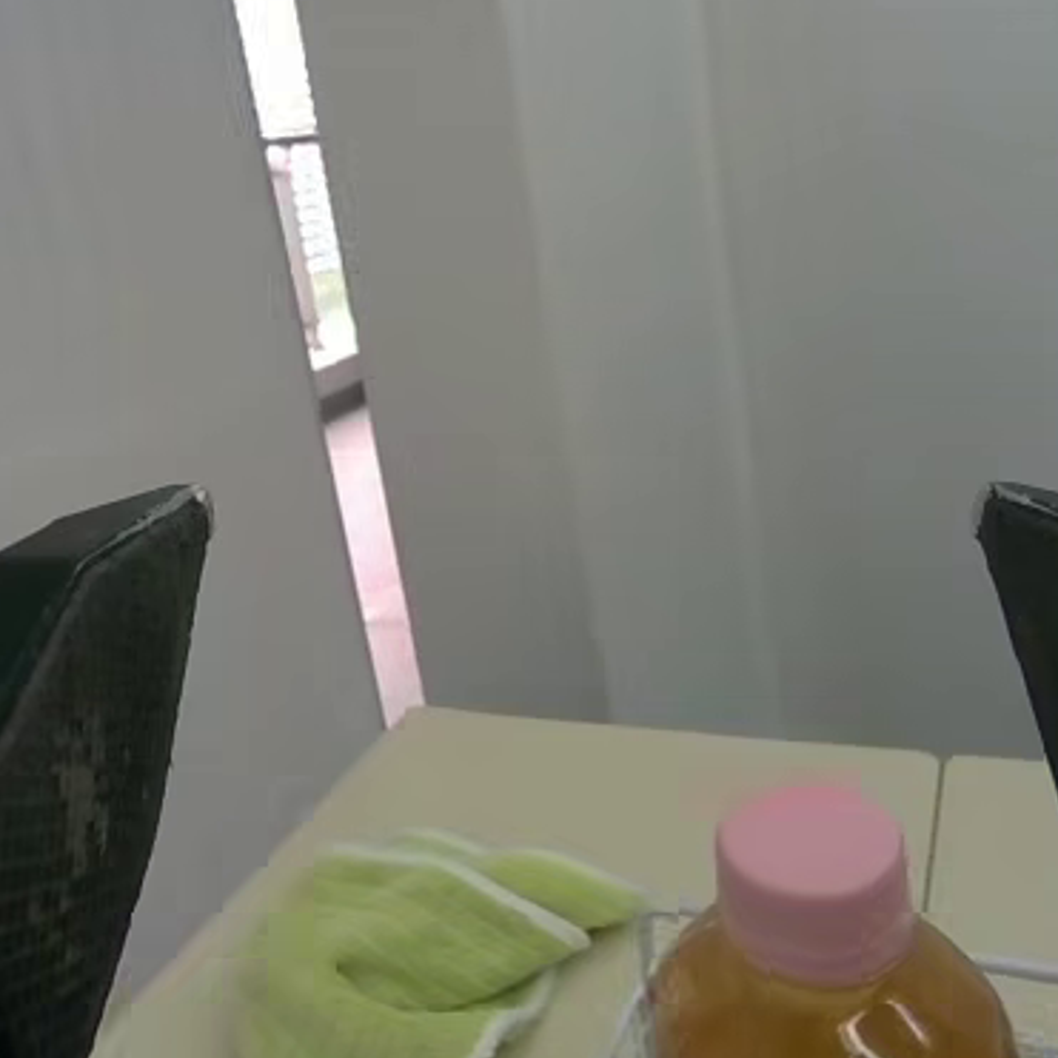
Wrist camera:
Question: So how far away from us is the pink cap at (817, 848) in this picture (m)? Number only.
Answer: 0.178

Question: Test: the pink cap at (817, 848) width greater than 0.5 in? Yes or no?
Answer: Yes

